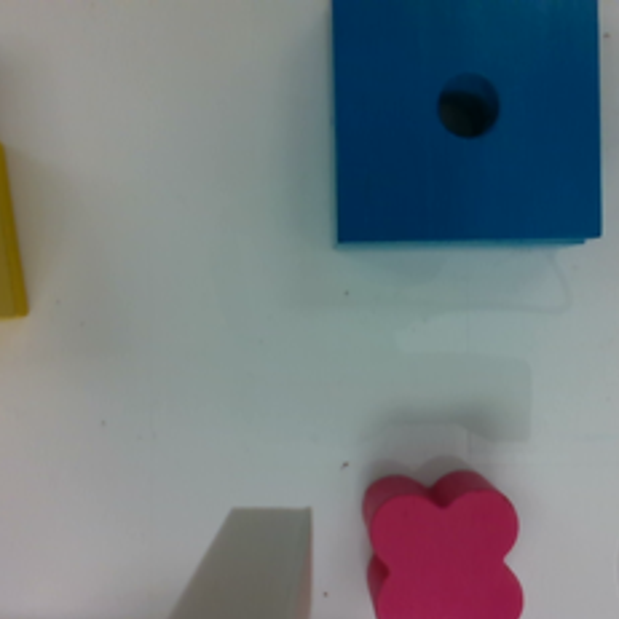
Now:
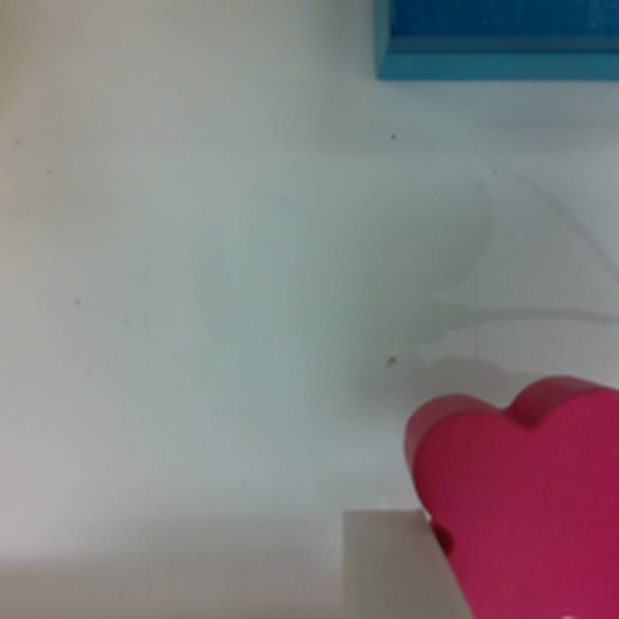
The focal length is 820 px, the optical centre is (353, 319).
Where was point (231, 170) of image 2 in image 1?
[221, 320]
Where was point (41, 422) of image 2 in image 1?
[74, 513]
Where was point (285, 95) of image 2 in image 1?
[263, 262]
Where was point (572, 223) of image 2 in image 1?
[484, 359]
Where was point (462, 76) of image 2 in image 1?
[398, 249]
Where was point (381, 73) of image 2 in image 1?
[337, 249]
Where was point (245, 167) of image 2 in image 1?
[231, 317]
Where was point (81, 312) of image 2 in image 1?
[105, 429]
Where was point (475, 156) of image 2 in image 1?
[409, 308]
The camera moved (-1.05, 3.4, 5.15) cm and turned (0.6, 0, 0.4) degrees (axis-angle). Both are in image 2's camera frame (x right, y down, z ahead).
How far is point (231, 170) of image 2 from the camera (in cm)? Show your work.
In image 1: (221, 320)
Lens distortion: small
With the camera's turn undone = (221, 320) rotated by (-0.6, 0, -0.4) degrees = (221, 330)
Disparity in y = 330 - 170 = 160 px
Pixels from centre = 330 - 319 = 11 px
Depth = (focal length * move down - pixels from centre * move ahead) / disparity = (820 * 3.4 - 11 * 5.15) / 160 = (2788 - 56.65) / 160 = 2731.35 / 160 = 17.1 cm
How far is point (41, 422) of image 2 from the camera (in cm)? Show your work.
In image 1: (74, 513)
Lens distortion: small
With the camera's turn undone = (74, 513) rotated by (-0.6, 0, -0.4) degrees = (75, 524)
Disparity in y = 524 - 422 = 102 px
Pixels from centre = 524 - 319 = 205 px
Depth = (focal length * move down - pixels from centre * move ahead) / disparity = (820 * 3.4 - 205 * 5.15) / 102 = (2788 - 1055.75) / 102 = 1732.25 / 102 = 17.0 cm
